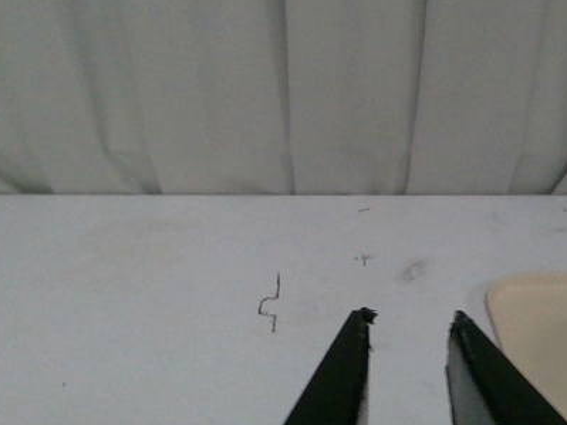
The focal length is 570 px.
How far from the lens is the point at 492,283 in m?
0.476

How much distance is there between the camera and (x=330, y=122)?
1.718ft

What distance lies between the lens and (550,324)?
0.433m

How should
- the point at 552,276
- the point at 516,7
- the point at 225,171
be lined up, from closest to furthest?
the point at 516,7
the point at 552,276
the point at 225,171

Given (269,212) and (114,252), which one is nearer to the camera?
(114,252)

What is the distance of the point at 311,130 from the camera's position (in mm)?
532

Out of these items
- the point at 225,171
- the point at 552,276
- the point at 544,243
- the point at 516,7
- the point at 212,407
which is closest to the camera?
the point at 212,407

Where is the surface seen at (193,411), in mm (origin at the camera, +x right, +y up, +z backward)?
(-59, -133, -393)

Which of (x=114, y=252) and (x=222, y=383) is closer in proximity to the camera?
(x=222, y=383)

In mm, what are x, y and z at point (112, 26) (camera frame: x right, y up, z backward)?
(-145, 159, -495)

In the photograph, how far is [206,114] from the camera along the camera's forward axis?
0.533 meters

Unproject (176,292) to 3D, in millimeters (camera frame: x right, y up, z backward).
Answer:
(-89, -67, -496)

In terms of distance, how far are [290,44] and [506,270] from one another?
273mm

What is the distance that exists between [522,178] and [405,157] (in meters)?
0.129

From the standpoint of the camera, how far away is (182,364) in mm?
429

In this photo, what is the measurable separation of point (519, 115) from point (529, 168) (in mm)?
77

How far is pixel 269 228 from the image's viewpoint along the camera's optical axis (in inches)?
22.18

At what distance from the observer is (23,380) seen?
1.407 feet

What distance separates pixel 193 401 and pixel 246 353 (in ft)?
0.171

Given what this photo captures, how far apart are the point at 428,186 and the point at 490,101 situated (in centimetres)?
11.7

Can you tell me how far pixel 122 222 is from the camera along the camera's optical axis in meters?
0.588

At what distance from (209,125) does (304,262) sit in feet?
0.514
